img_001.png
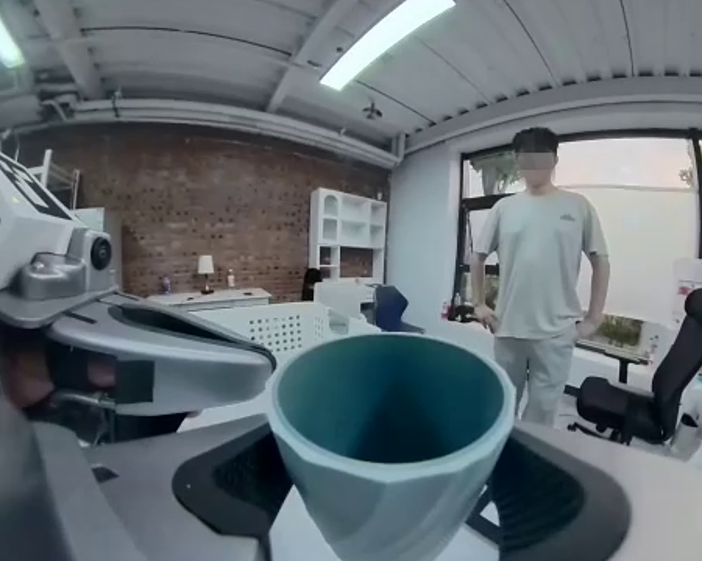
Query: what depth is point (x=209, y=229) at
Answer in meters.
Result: 2.43 m
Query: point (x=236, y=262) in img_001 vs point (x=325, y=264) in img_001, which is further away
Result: Point (x=325, y=264) in img_001
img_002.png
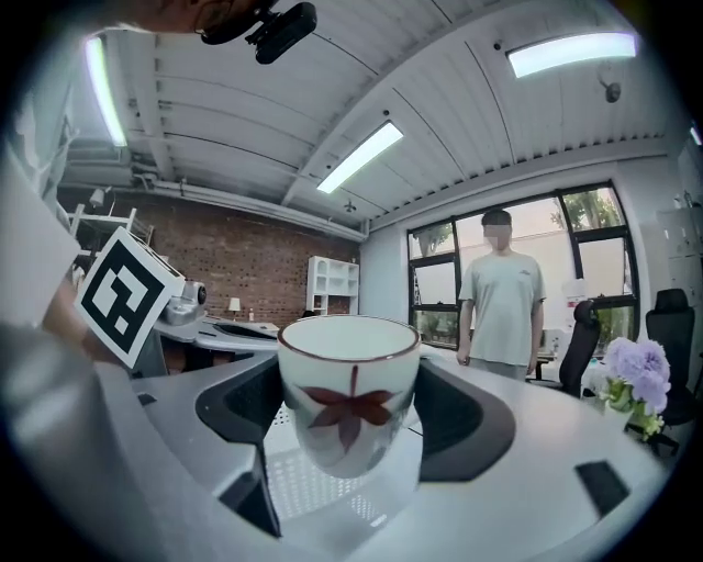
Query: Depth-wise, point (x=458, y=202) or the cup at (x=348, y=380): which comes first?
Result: The cup at (x=348, y=380)
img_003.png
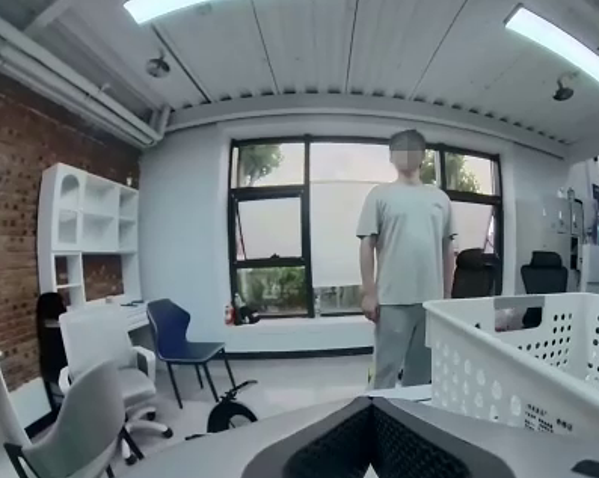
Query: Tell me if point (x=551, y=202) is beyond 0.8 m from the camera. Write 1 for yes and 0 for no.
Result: 1
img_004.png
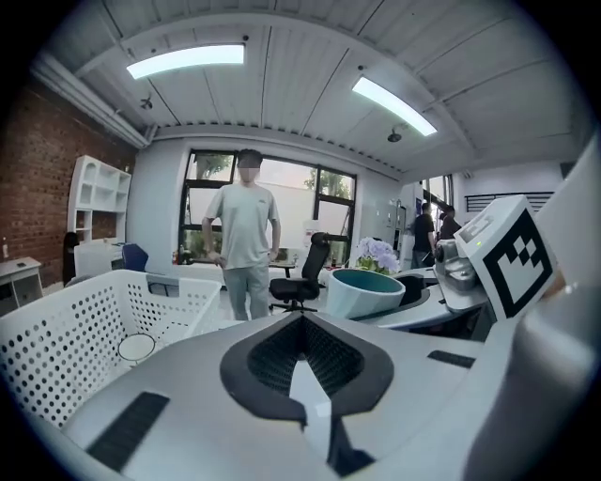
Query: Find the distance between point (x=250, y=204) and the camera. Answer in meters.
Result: 1.05 m
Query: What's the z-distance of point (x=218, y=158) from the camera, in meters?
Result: 2.29 m
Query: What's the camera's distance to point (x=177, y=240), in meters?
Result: 2.14 m
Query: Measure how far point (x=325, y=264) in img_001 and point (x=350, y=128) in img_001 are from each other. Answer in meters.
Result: 1.89 m
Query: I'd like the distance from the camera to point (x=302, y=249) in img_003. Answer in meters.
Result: 2.68 m
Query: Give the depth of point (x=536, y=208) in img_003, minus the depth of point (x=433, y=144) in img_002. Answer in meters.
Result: 0.27 m
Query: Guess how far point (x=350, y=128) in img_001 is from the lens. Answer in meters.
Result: 3.00 m
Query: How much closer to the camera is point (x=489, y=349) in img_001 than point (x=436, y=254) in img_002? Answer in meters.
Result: 0.52 m
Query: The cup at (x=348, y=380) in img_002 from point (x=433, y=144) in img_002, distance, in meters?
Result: 2.29 m
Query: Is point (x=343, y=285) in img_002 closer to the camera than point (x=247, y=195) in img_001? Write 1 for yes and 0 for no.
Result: 0
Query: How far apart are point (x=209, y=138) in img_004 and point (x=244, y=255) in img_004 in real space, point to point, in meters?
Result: 2.45 m
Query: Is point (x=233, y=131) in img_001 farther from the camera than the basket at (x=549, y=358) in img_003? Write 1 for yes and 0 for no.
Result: 1
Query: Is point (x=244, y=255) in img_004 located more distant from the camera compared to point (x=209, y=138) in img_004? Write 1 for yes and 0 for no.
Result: 0
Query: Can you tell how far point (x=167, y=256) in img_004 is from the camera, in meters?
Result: 1.95 m
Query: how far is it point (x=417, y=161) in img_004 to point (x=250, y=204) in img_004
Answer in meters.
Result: 3.41 m
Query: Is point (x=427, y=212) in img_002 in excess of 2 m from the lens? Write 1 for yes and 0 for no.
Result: 1
